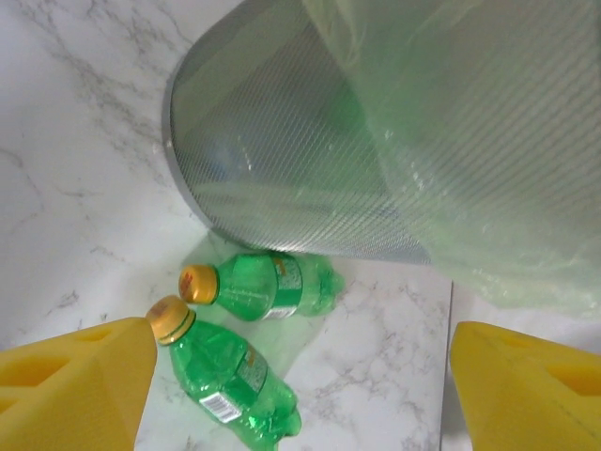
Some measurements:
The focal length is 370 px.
**Which of the two, the spot at pixel (x=126, y=247) or the spot at pixel (x=361, y=327), is further from the camera?**
the spot at pixel (x=361, y=327)

**The spot at pixel (x=416, y=387) or the spot at pixel (x=127, y=53): which one is farther away from the camera?**
the spot at pixel (x=416, y=387)

**In the actual world, the spot at pixel (x=127, y=53) is how far from the spot at pixel (x=361, y=327) in mm?**
398 mm

**distance from camera to the spot at pixel (x=61, y=147) in mm?**
244 mm

**What distance separates the spot at pixel (x=306, y=198) from the camera in mm?**
215 mm

